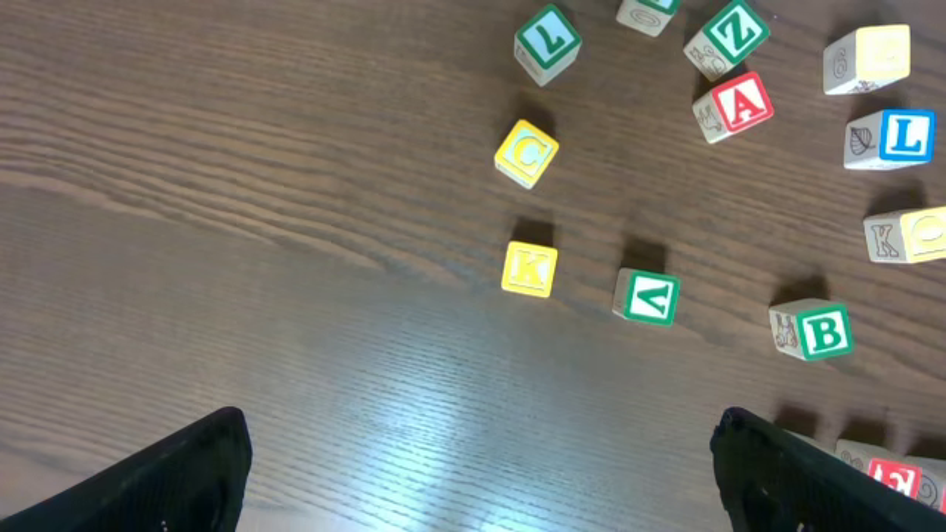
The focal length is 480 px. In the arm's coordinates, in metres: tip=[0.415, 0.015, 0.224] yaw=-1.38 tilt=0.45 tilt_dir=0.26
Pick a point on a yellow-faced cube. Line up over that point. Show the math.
Yellow-faced cube: pixel (526, 152)
Where the gripper would land: (484, 312)
Offset right in the image ≈ 0.024 m
Offset up in the image ≈ 0.100 m
Image right, in the arm's axes = (cos(yaw), sin(yaw)) = (cos(-1.38), sin(-1.38)) = (0.190, -0.982)
Image up, in the arm's axes = (-sin(yaw), cos(yaw)) = (0.982, 0.190)
Move = offset right · image right + offset up · image up = 0.024 · (0.190, -0.982) + 0.100 · (0.982, 0.190) = (0.103, -0.005) m
Goal = tip + move = (0.415, 0.015) + (0.103, -0.005) = (0.518, 0.010) m
Distance to move = √(0.103² + (-0.005)²) = 0.103 m
Lined up to begin with (within 0.02 m)? 0.103 ≥ 0.02, so no
